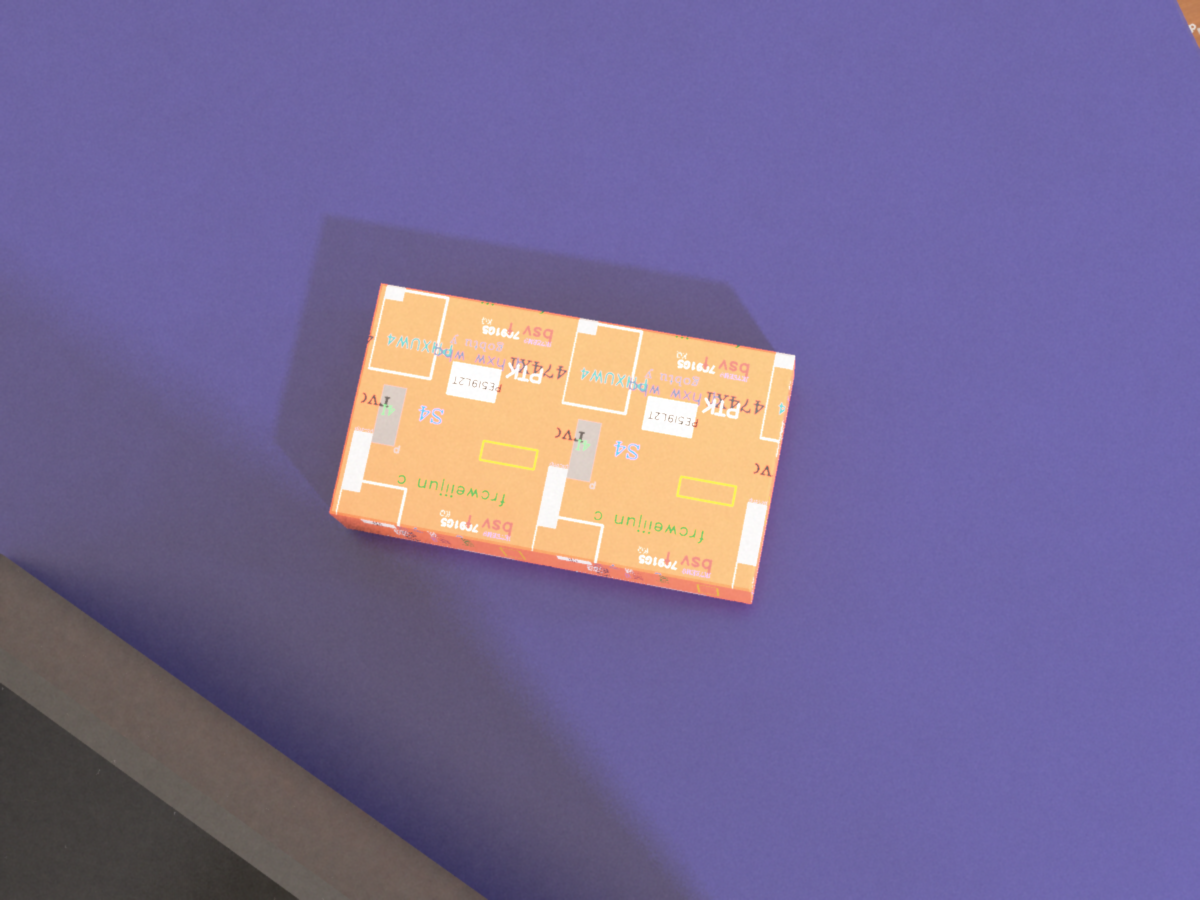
Measure the box near (x=565, y=442) to point (x=277, y=887), straight line. In inches, please.
6.9 inches
Can you estimate how far point (x=1170, y=208) is from point (x=1034, y=694) (inches)?
6.9 inches
depth from camera for the box near (x=565, y=442)
In inches, please.
26.9 inches
Distance of point (x=1178, y=839) from the lens (inches)?
26.5 inches
